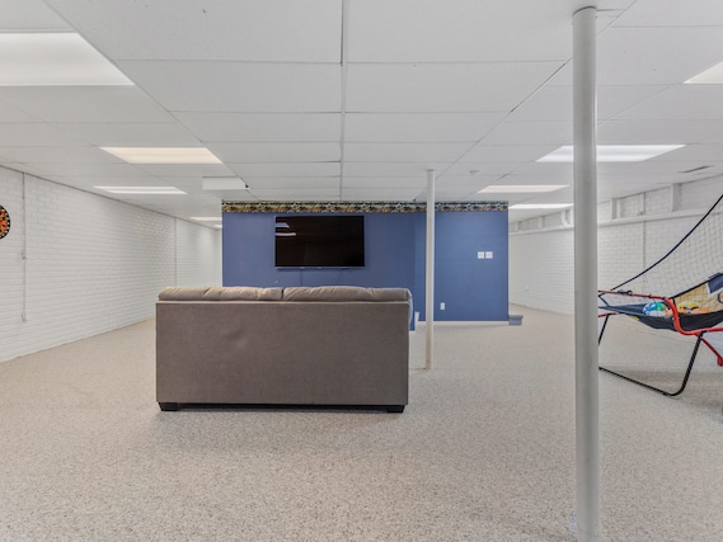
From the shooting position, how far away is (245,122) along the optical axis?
3.26 meters

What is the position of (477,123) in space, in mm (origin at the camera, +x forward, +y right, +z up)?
(3384, 921, 1181)

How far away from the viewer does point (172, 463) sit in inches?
88.9

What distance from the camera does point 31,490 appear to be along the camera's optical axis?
1961 millimetres

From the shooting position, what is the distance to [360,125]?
3364mm

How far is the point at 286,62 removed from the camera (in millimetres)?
2322

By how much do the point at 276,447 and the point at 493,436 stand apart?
1.37 meters

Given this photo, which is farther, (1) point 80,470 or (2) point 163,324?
(2) point 163,324

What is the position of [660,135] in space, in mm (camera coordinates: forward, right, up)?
(3764, 2607, 1190)

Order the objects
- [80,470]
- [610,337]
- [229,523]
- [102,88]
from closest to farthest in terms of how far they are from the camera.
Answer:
[229,523] → [80,470] → [102,88] → [610,337]

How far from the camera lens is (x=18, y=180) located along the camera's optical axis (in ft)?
15.9

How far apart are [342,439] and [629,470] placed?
1.58 meters

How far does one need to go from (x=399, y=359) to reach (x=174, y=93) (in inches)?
93.5

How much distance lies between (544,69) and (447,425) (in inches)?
90.9

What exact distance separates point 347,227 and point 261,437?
5134mm

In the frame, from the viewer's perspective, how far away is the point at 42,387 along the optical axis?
3.55 metres

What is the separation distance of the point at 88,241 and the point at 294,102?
16.5 feet

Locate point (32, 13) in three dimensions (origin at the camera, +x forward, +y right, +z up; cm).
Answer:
(182, -149, 117)

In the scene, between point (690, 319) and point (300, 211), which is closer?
point (690, 319)

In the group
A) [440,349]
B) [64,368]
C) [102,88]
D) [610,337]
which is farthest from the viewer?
[610,337]

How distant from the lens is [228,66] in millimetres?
2339

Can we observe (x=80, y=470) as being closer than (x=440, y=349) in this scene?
Yes

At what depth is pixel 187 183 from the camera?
5684 millimetres
